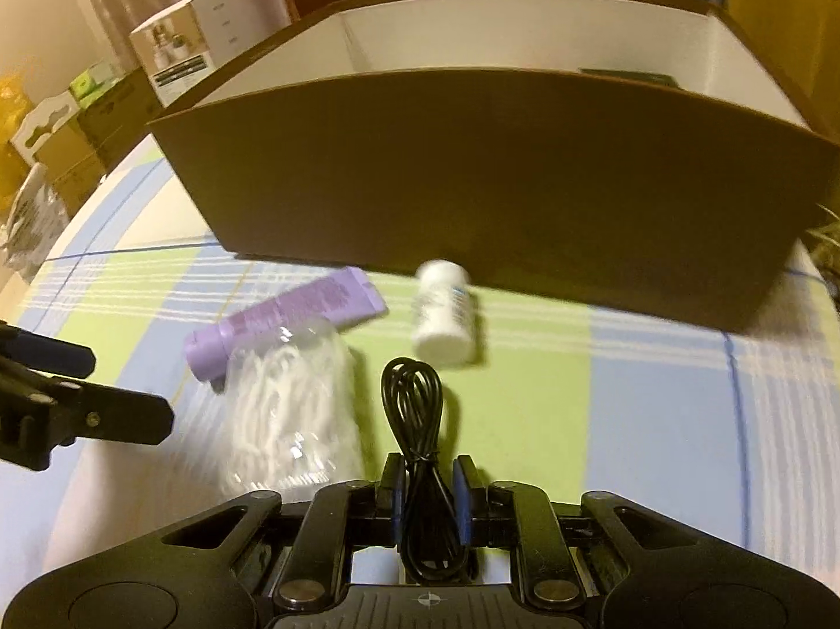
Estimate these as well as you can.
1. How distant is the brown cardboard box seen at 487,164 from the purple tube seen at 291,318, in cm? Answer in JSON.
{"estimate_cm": 12.5}
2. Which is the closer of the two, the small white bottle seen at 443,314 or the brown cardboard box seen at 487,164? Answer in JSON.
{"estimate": "brown cardboard box"}
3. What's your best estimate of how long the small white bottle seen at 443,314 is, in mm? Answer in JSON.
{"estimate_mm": 53}
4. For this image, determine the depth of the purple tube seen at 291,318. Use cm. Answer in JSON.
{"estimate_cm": 21.7}
